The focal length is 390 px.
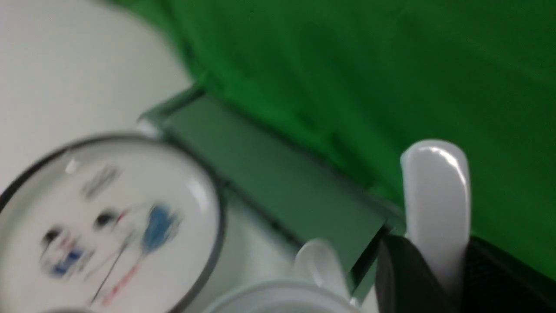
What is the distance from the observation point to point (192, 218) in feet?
1.11

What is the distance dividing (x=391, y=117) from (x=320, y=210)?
0.12 meters

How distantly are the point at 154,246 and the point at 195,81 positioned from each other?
20.6cm

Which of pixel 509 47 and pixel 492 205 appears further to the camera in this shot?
pixel 492 205

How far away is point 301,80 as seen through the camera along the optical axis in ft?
1.45

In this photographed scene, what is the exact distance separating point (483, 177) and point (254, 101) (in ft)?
0.80

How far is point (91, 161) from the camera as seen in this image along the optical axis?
0.36m

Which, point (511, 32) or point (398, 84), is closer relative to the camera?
point (511, 32)

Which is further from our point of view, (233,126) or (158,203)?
(233,126)

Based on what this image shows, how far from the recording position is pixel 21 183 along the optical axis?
315mm

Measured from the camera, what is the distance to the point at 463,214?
0.10m

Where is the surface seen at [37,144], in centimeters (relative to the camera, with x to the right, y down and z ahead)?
(-23.1, -1.7, 36.7)

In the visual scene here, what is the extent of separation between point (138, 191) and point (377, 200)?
0.736ft

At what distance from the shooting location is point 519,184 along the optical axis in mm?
342

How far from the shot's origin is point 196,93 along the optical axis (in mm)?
436

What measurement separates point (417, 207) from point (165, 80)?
39.3 cm

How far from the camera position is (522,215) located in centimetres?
35.3

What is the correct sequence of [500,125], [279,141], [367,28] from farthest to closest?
[279,141], [367,28], [500,125]

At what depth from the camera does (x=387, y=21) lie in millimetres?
353

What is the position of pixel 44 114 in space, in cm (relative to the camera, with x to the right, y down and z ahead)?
(-23.7, -4.8, 38.8)

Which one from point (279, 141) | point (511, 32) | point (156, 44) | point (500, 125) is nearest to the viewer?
point (511, 32)

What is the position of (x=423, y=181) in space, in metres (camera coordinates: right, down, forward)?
(0.037, 0.005, 0.106)

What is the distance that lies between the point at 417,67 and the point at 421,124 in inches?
2.18
